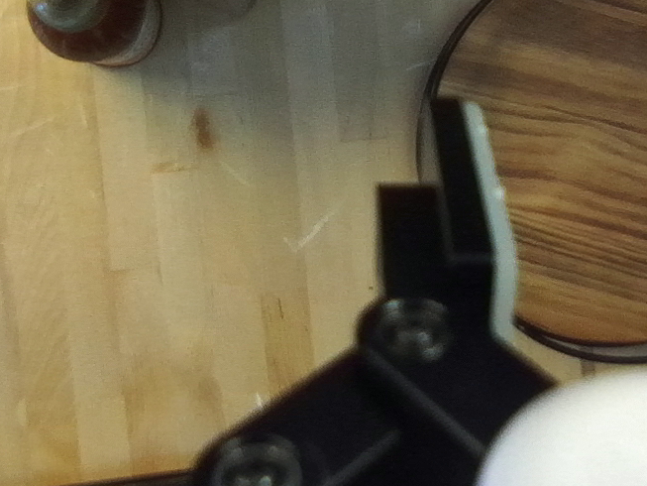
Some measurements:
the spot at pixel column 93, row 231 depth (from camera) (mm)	617
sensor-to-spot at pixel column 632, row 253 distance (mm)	608
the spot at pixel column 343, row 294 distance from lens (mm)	629
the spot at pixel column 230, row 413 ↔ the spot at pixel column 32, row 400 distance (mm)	115
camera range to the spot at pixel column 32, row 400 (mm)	626
